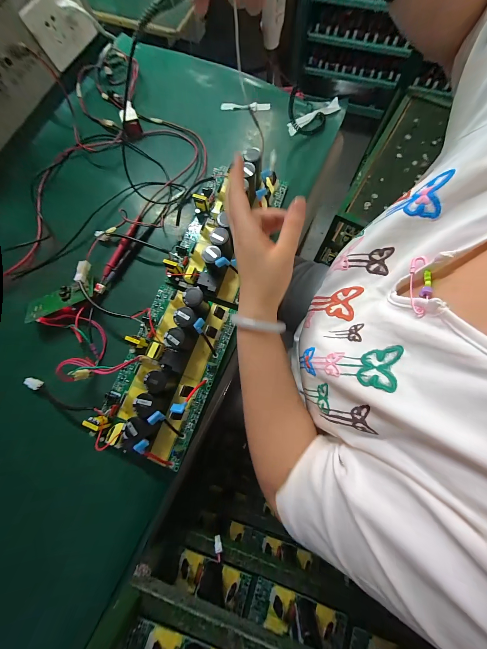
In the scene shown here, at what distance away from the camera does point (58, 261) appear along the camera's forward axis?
1.311 ft

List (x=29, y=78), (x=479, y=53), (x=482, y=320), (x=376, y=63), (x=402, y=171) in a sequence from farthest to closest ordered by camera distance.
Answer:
(x=376, y=63) > (x=402, y=171) > (x=29, y=78) > (x=479, y=53) > (x=482, y=320)

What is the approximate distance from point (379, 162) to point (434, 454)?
85.6cm

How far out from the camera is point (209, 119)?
1.517ft

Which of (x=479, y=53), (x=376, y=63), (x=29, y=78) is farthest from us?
(x=376, y=63)

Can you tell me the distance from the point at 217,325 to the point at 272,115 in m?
0.429

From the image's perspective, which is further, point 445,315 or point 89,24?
point 89,24

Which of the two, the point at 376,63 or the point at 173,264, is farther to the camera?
the point at 376,63

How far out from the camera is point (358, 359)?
0.198 m

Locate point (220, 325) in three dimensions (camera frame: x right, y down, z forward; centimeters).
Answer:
(-3.5, 0.2, 36.0)

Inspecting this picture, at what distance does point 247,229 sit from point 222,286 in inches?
6.09

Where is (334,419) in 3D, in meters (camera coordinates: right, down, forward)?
(0.083, 0.086, 0.211)

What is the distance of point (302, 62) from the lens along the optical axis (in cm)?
104.2

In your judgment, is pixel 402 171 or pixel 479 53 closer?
pixel 479 53

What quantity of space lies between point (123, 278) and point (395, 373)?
395mm

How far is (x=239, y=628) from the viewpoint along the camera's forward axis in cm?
26.0

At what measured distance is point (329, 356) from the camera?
0.726ft

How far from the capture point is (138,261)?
1.294ft

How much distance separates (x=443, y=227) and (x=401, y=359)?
127mm

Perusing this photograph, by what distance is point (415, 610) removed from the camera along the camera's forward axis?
127mm

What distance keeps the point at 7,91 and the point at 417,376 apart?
27.95 inches

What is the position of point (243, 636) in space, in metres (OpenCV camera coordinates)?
(-0.001, 0.343, 0.256)

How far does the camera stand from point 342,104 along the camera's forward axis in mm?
433
